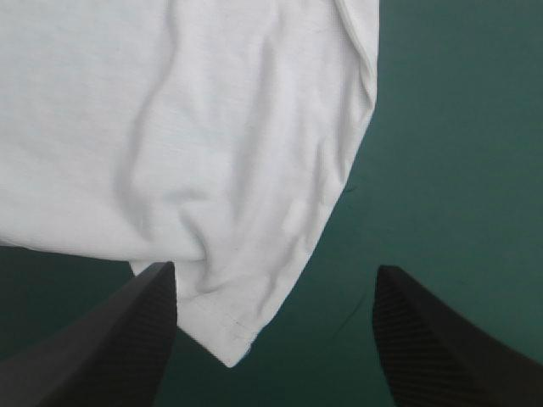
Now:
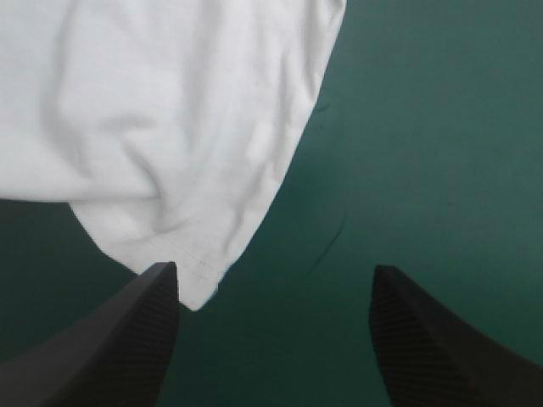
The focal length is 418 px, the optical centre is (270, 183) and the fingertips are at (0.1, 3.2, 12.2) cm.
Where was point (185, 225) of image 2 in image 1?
[225, 287]
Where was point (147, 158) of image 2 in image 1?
[198, 226]
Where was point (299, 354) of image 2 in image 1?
out of view
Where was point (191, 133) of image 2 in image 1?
[237, 206]
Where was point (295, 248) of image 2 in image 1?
[321, 314]
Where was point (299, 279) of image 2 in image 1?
[323, 344]
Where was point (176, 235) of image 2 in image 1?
[217, 296]
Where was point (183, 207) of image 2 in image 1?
[225, 270]
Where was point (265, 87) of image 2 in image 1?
[302, 170]
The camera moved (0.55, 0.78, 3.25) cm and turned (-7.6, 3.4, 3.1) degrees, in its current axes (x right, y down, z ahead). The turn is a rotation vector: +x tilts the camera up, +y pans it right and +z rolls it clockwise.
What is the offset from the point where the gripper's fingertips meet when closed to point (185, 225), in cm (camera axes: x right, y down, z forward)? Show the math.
In image 1: (225, 287)
Lens distortion: small
With the camera's turn undone = (225, 287) rotated by (7.6, -3.4, -3.1) degrees = (205, 233)
Parallax in x = 205 − 185 = 20 px
Pixels from centre = 205 − 270 = -65 px
Depth = (focal length × move right − pixels from centre × move ahead) / parallax = (418 × 0.55 − (-65) × 3.25) / 20 = (229.9 − (-211.25)) / 20 = 441.15 / 20 = 22.1 cm
Right of the camera = (x − centre x) × depth / focal length = (185 − 270) × 22.1 / 418 = -4.5 cm
Down from the camera = (y − centre y) × depth / focal length = (225 − 183) × 22.1 / 418 = 2.2 cm
Offset = (right, down, depth) − fingertips = (-4.5, 2.2, 22.1) − (0.1, 3.2, 12.2) = (-4.6, -1.0, 9.9) cm
Between the fingers? no
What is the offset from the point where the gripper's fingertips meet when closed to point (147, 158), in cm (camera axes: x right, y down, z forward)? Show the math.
In image 1: (198, 226)
Lens distortion: small
With the camera's turn undone = (198, 226) rotated by (7.6, -3.4, -3.1) degrees = (174, 175)
Parallax in x = 174 − 147 = 27 px
Pixels from centre = 174 − 270 = -96 px
Depth = (focal length × move right − pixels from centre × move ahead) / parallax = (418 × 0.55 − (-96) × 3.25) / 27 = (229.9 − (-312)) / 27 = 541.9 / 27 = 20.1 cm
Right of the camera = (x − centre x) × depth / focal length = (147 − 270) × 20.1 / 418 = -5.9 cm
Down from the camera = (y − centre y) × depth / focal length = (158 − 183) × 20.1 / 418 = -1.2 cm
Offset = (right, down, depth) − fingertips = (-5.9, -1.2, 20.1) − (0.1, 3.2, 12.2) = (-6.0, -4.4, 7.9) cm
Between the fingers? no
